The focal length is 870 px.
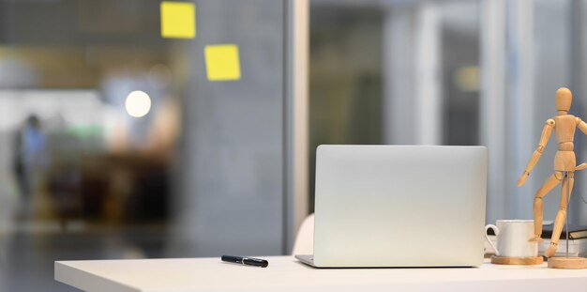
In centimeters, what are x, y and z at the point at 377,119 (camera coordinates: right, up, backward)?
(36, 11, -377)

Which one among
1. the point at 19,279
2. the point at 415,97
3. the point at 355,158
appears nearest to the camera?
the point at 355,158

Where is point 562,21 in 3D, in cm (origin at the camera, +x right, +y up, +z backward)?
(128, 59, -412)

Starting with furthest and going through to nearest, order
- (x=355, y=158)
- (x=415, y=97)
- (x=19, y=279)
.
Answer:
(x=415, y=97) → (x=19, y=279) → (x=355, y=158)

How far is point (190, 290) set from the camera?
1570 mm

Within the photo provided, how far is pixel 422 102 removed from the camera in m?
3.85

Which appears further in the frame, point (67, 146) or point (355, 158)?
point (67, 146)

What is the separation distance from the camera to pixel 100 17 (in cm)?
336

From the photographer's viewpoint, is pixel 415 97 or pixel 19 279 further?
pixel 415 97

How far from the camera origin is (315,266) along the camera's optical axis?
196 cm

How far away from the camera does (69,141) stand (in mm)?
3320

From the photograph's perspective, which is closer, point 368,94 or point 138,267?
point 138,267

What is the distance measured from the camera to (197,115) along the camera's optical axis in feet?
11.5

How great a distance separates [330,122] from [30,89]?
1228 mm

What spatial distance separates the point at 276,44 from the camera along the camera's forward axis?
363 centimetres

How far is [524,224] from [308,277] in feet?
2.21

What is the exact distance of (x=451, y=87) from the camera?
3932 mm

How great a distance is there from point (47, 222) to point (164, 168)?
49 centimetres

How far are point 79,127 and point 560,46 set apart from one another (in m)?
2.26

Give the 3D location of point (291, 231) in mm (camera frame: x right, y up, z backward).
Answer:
(-10, -356, -3613)

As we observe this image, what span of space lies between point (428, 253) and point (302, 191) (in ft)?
5.59

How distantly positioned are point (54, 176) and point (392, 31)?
1563 mm

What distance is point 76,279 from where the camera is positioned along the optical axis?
1998 mm
